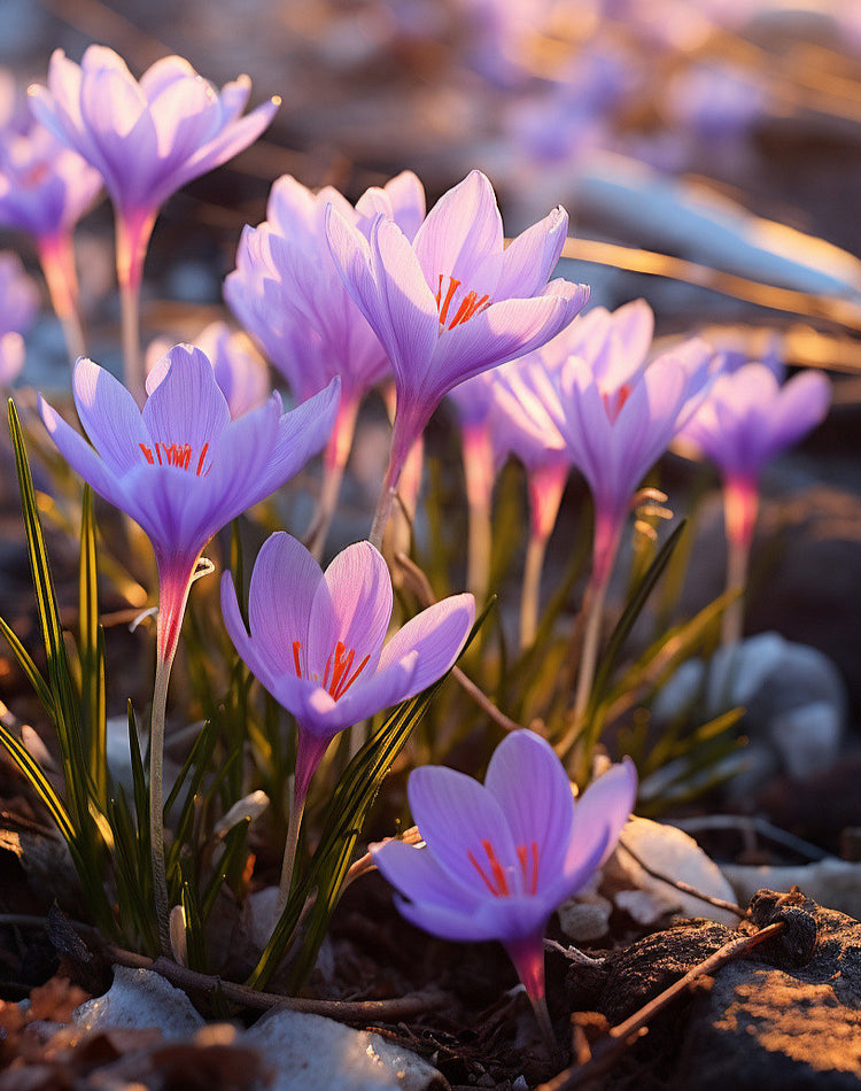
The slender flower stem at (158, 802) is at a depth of 11.5 inches.
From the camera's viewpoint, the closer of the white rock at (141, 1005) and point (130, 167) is the white rock at (141, 1005).
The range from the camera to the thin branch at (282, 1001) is 11.6 inches.
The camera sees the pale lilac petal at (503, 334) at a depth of 11.0 inches.
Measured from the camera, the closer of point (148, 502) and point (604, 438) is point (148, 502).
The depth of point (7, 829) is 13.4 inches.
